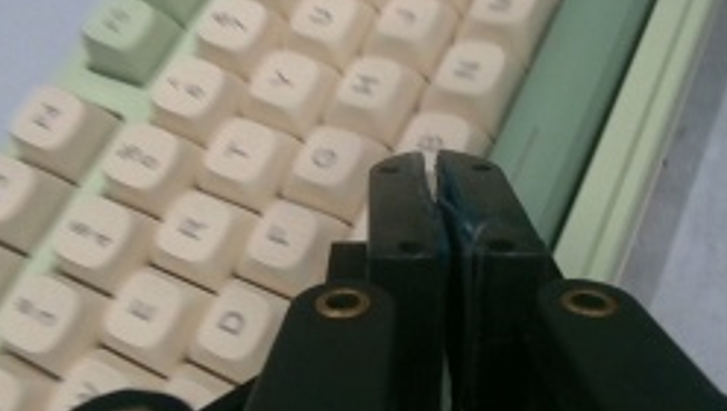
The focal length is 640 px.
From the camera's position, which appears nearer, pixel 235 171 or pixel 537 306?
pixel 537 306

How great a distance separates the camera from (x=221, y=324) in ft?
0.39

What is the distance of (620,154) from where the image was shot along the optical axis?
0.12 metres

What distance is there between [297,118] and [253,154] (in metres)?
0.01

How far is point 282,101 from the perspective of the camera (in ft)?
0.46

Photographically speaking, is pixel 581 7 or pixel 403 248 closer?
pixel 403 248

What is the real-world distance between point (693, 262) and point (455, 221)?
2.65 inches

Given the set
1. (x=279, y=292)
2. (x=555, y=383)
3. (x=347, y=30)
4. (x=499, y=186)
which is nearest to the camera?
(x=555, y=383)

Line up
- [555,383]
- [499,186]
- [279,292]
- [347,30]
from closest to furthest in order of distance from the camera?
[555,383]
[499,186]
[279,292]
[347,30]

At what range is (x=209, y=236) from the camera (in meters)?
0.13

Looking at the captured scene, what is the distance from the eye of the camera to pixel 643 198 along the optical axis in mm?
125

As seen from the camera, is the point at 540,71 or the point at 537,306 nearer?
the point at 537,306

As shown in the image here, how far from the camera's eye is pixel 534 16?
13.6 centimetres

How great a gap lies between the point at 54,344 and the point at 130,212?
0.096ft

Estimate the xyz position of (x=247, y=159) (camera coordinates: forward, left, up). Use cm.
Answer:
(13.4, 2.4, 0.9)

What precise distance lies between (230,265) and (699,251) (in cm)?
9.7

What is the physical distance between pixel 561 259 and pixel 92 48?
0.12 metres

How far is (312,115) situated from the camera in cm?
13.9

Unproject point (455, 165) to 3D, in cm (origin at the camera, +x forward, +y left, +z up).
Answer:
(10.1, -1.5, 0.6)

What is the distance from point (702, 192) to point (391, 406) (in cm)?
10.3

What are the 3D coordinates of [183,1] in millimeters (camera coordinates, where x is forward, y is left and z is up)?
(160, 44, 49)

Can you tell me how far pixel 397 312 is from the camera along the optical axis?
7.5 cm

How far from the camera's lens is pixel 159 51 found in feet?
0.52
